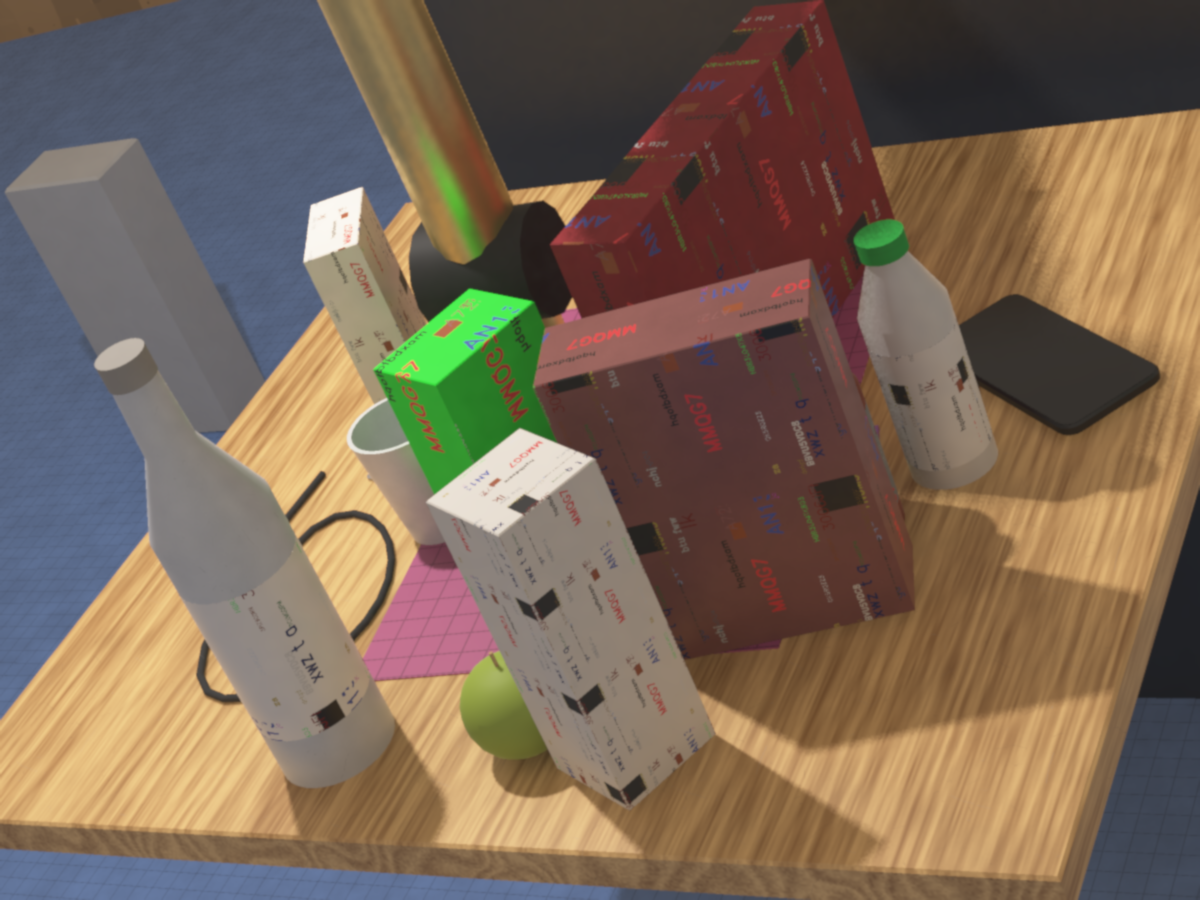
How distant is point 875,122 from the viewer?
1887 mm

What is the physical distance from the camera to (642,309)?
4.163 ft

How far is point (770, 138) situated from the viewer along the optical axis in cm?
152.3

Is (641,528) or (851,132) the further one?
(851,132)

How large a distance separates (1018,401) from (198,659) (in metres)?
0.575

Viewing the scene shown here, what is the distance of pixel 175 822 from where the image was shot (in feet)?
4.585

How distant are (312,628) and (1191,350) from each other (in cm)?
57.4

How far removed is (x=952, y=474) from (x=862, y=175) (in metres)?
0.322

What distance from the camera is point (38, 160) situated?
3184 mm

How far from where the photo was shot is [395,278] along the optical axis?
1.636 meters

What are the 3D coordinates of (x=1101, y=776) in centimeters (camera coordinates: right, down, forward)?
(26.0, 16.9, 117.1)

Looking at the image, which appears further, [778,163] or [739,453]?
[778,163]

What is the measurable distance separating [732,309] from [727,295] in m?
0.017

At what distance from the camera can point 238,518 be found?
4.194 feet

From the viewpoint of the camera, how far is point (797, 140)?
1.551 metres

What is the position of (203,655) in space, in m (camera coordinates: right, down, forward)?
(-0.268, 0.139, 1.528)

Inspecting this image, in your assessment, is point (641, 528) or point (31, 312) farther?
point (31, 312)

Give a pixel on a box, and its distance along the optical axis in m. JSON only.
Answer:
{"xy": [735, 458], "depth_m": 1.258}
